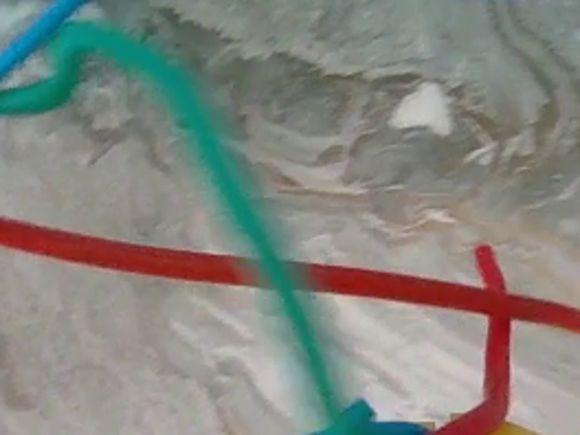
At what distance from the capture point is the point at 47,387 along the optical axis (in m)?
0.30

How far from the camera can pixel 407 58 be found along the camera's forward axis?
0.28m

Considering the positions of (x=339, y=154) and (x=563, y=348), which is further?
(x=339, y=154)

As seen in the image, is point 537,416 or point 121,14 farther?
point 121,14

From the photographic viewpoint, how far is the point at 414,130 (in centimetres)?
26.5

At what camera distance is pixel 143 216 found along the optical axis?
31.1 cm

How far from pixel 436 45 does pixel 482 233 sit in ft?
0.23

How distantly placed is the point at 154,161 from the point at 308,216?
0.237 feet

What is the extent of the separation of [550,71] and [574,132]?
0.02 m

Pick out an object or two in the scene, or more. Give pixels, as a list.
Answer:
- red cable (497,372)

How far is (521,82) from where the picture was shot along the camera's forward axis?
0.822ft

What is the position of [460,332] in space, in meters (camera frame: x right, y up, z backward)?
(0.046, -0.031, -0.233)

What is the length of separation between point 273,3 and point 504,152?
117mm

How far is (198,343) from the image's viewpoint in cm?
27.9

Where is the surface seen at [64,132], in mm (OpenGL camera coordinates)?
(-86, 34, -350)

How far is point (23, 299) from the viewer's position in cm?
32.7

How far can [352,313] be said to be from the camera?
9.96 inches

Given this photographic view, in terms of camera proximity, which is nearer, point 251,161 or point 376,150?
point 376,150
